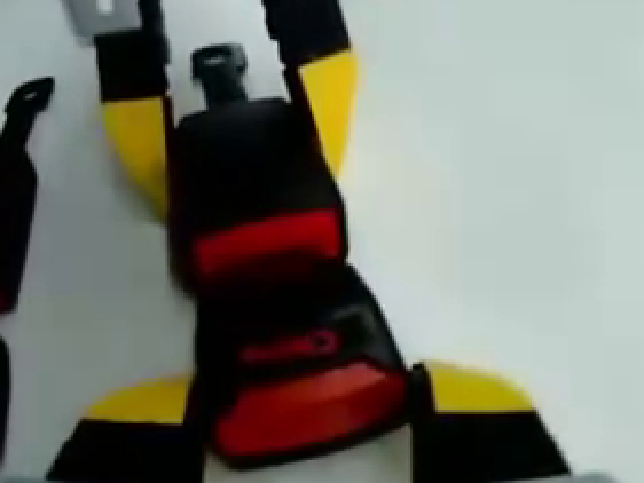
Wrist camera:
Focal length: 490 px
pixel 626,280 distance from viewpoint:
14.8 cm.
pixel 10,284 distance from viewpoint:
14.2 cm.
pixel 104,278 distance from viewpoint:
15.6 cm.
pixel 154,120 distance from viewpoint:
14.5 cm.
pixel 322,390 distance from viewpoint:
10.5 cm.
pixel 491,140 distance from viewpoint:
19.4 cm.
